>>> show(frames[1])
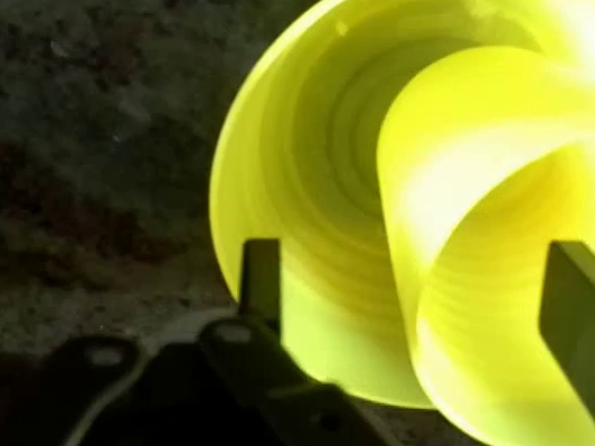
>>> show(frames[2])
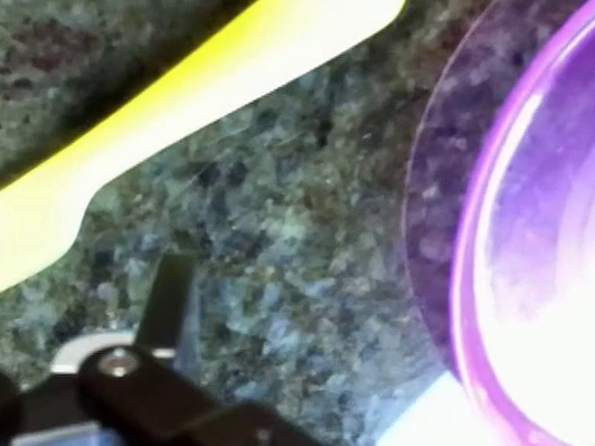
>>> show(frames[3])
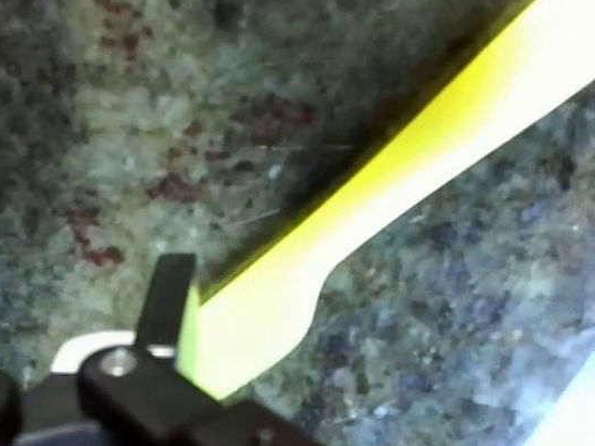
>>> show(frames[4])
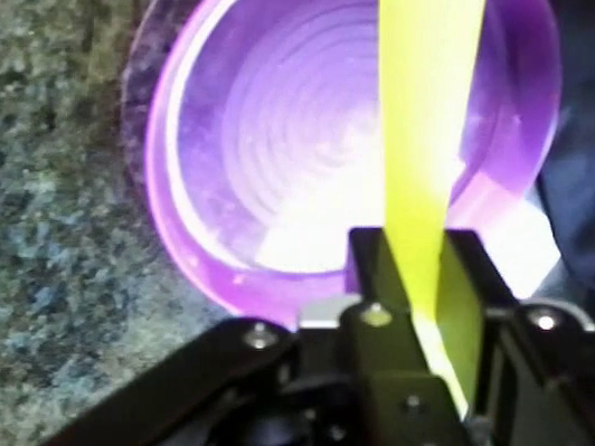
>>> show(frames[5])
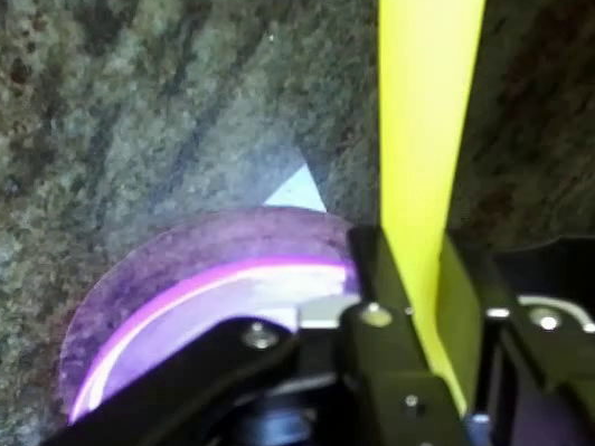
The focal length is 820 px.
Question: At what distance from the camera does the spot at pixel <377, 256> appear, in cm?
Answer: 15.6 centimetres

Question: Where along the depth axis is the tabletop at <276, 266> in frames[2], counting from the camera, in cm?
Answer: 21.7 centimetres

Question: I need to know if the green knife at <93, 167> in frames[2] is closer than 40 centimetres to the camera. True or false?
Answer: True

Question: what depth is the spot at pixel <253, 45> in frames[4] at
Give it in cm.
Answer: 31.9 centimetres

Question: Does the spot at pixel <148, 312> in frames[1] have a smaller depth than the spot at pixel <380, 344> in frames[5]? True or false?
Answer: False

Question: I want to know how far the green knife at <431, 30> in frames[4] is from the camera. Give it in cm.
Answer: 14.4 centimetres

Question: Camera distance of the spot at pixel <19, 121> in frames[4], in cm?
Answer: 30.1 centimetres

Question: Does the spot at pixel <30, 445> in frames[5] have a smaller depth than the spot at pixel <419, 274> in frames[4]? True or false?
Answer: False

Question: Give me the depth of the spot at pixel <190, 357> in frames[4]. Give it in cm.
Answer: 11.6 centimetres

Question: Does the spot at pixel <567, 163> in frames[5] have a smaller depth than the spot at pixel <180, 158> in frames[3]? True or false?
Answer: False

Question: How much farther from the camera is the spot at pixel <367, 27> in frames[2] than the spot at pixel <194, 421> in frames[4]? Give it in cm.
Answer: 9.0 centimetres

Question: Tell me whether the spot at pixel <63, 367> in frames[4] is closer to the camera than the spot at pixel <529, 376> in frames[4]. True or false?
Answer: False

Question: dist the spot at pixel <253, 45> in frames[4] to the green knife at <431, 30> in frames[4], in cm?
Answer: 18.2 centimetres

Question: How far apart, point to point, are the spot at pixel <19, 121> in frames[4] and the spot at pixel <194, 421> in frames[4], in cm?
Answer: 22.7 centimetres

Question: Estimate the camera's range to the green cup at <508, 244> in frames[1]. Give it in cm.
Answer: 22.6 centimetres

